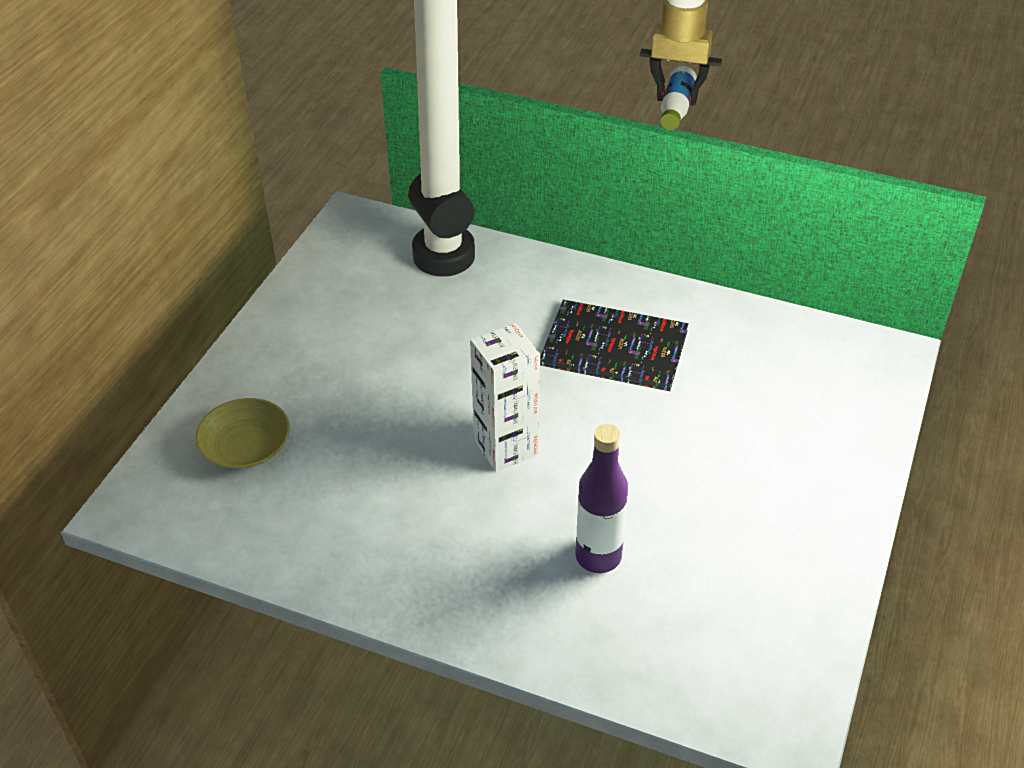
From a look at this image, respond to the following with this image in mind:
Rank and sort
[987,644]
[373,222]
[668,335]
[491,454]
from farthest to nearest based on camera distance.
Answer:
[987,644] > [373,222] > [668,335] > [491,454]

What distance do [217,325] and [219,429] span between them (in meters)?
0.495

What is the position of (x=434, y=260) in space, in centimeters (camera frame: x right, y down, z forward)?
(-12.1, -19.3, 201.1)

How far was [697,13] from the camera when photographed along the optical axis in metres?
1.934

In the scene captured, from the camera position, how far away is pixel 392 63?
3.885 meters

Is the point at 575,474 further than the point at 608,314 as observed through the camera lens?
No

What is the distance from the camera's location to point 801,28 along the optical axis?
401.3 centimetres

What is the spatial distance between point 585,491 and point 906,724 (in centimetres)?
111.6

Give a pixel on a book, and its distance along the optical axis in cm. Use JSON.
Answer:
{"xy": [615, 345], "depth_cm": 190.0}

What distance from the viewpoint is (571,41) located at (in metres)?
3.967

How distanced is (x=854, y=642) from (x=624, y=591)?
28.4 cm

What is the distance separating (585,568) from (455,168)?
65.1cm

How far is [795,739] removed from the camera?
4.816 ft

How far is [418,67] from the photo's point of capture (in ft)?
5.928

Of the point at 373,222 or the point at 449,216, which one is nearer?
the point at 449,216

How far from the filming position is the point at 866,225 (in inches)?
82.55

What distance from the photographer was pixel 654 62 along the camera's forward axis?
2026 millimetres

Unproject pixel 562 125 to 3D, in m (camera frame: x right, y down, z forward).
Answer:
(0.086, -0.440, 2.190)

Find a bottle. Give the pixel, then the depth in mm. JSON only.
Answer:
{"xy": [677, 97], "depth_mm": 2047}
